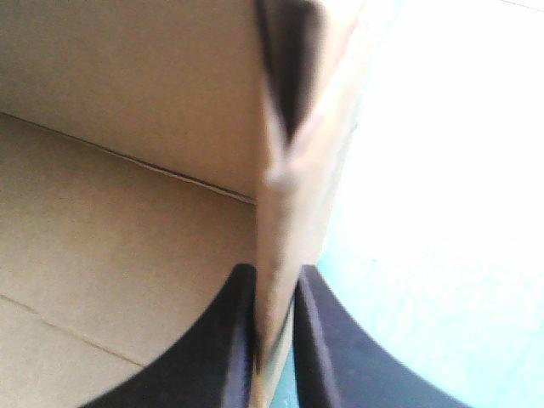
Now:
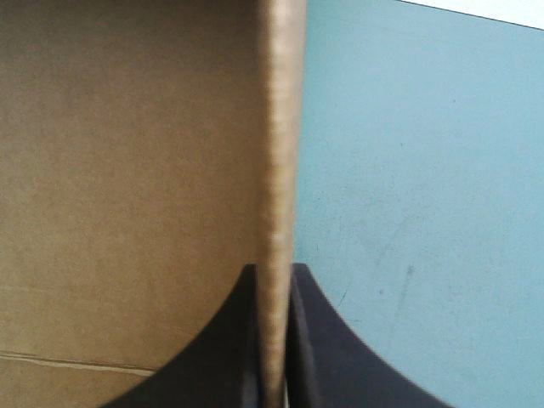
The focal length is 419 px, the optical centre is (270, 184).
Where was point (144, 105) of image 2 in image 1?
out of view
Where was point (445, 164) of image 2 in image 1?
out of view
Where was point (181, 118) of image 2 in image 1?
out of view
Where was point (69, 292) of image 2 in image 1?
out of view
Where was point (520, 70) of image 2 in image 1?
out of view
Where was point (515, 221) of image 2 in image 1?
out of view
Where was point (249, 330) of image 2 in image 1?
on the gripper
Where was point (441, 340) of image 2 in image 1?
out of view
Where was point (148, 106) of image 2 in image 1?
out of view
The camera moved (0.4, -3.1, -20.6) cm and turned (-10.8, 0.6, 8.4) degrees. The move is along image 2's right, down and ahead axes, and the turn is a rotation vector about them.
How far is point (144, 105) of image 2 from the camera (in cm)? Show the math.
In image 1: out of view, so can't triangulate
Depth by eye ≈ 18.0 cm
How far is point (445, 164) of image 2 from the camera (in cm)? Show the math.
In image 1: out of view, so can't triangulate
Depth by eye ≈ 47.3 cm
